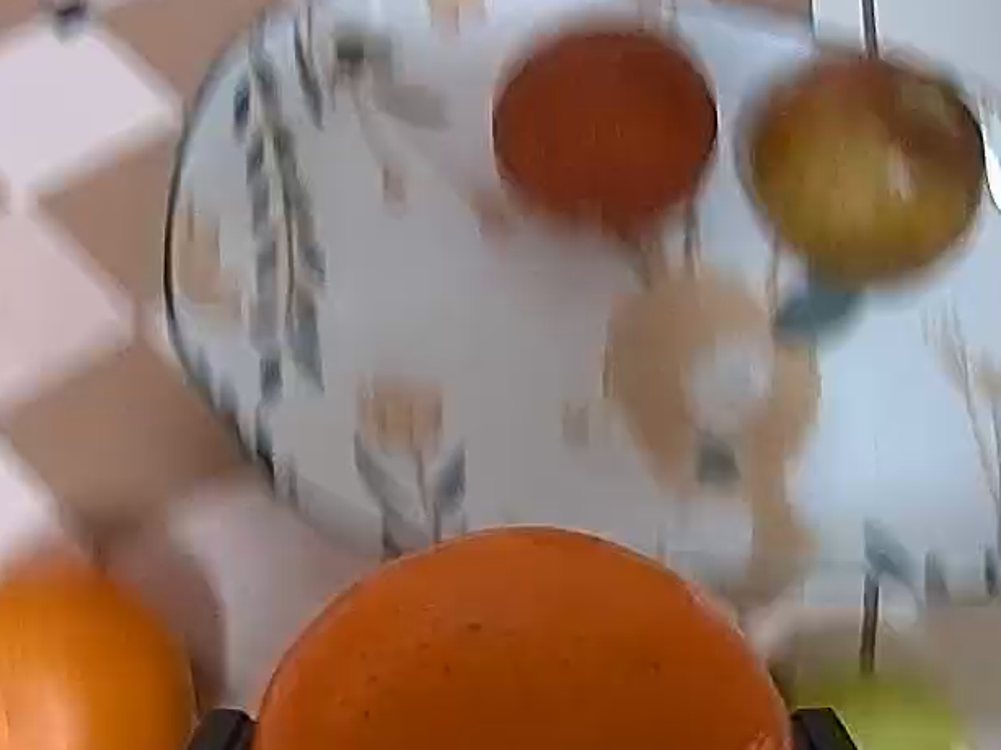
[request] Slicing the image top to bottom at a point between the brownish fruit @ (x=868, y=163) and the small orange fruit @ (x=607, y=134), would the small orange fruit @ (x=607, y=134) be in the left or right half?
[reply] Left
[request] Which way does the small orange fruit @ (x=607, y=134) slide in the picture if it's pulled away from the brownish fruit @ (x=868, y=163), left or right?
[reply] Left
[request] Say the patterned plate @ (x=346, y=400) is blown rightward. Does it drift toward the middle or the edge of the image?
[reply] The middle
